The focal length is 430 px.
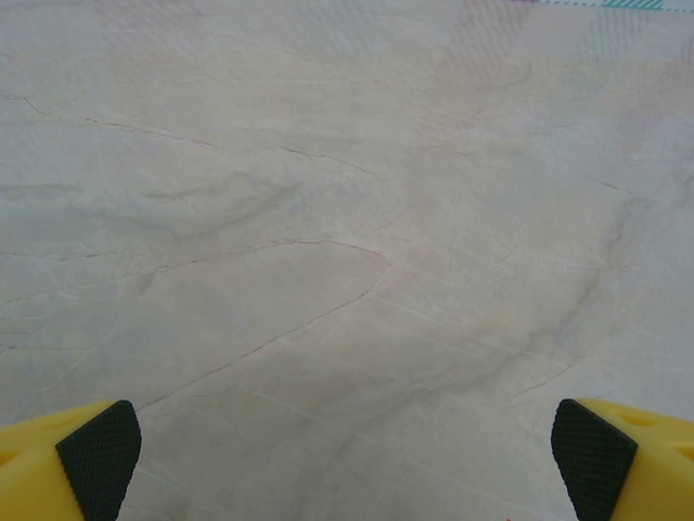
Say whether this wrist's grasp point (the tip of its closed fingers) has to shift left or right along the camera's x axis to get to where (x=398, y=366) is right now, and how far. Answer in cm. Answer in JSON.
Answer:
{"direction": "right", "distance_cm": 2.1}

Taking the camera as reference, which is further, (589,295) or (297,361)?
(589,295)

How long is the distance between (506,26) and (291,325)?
35.5 centimetres

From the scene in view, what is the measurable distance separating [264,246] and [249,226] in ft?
0.04

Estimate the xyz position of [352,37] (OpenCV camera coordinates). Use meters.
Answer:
(0.009, -0.168, 0.317)

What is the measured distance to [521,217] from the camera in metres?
0.22

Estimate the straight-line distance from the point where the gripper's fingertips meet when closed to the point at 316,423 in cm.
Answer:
5.6

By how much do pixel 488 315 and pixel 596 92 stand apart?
0.25 metres

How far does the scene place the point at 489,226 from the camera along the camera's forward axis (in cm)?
21.6

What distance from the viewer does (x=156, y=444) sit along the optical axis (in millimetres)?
133

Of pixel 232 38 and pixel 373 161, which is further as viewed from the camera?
pixel 232 38

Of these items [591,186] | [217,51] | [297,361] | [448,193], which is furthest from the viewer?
[217,51]

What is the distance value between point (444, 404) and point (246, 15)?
301mm

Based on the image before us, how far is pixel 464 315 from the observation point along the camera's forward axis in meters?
0.18

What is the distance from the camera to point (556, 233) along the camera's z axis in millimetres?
221

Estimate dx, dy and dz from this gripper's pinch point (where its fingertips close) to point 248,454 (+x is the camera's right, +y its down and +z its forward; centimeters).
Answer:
(-3.0, 2.6, 4.3)

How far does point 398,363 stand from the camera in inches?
6.40

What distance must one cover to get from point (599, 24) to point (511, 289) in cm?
37.4

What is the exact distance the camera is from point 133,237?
17.9 cm

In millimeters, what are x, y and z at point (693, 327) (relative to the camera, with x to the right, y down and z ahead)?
(164, 30, 196)

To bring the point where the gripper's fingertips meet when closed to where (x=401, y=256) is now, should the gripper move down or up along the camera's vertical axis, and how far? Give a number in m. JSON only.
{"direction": "up", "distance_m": 0.038}

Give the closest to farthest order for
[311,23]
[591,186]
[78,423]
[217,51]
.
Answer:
[78,423], [591,186], [217,51], [311,23]

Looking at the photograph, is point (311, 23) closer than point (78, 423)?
No

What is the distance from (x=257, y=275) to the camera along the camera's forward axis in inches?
6.97

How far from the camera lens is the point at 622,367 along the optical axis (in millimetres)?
177

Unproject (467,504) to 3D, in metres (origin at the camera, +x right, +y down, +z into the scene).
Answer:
(0.041, 0.078, 0.137)

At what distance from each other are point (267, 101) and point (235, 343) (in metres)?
0.16
